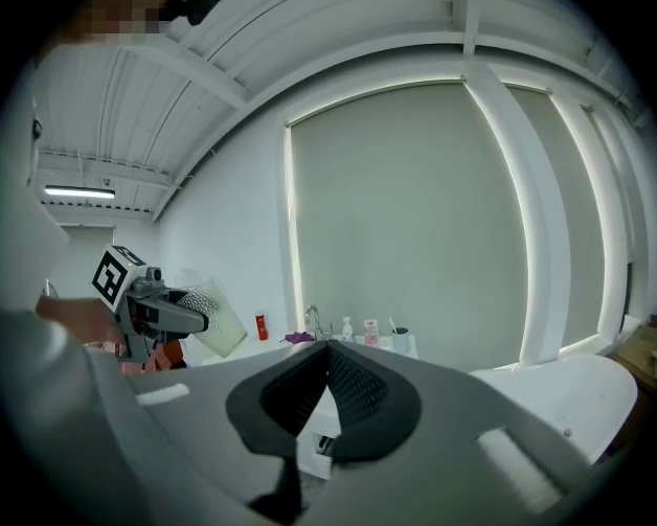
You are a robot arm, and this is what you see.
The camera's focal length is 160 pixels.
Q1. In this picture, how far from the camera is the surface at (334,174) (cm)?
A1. 100.9 centimeters

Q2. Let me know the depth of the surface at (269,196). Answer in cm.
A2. 103.2 centimeters

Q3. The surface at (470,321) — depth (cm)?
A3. 69.7 centimeters

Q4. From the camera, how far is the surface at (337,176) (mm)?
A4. 1000 millimeters

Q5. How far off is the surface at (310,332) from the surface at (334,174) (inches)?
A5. 44.8 inches

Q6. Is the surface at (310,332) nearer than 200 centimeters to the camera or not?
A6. yes

